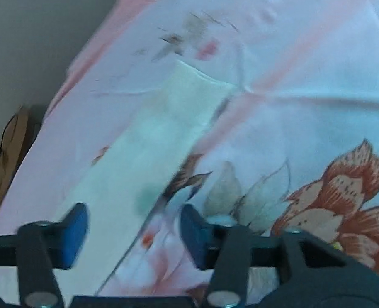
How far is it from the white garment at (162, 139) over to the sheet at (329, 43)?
roughly 136 mm

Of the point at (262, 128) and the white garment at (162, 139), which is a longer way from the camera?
the white garment at (162, 139)

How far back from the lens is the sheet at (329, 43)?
roughly 171 mm

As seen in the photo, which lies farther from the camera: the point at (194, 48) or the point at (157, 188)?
the point at (194, 48)

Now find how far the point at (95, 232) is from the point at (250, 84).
roughly 153 mm

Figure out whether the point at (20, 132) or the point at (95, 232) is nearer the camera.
the point at (95, 232)

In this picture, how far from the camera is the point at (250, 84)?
roughly 199 mm

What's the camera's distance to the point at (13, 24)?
roughly 894 mm

